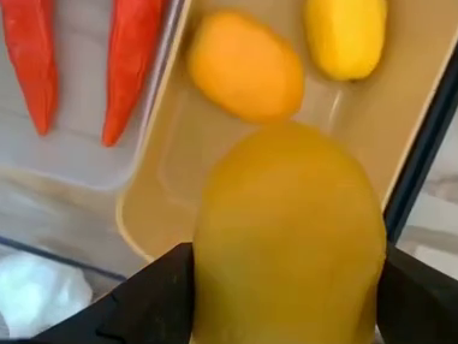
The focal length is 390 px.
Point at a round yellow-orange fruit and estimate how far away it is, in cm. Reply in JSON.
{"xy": [290, 232], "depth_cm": 8.7}
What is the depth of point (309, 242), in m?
0.087
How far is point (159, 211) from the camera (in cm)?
25.2
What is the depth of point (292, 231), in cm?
8.7
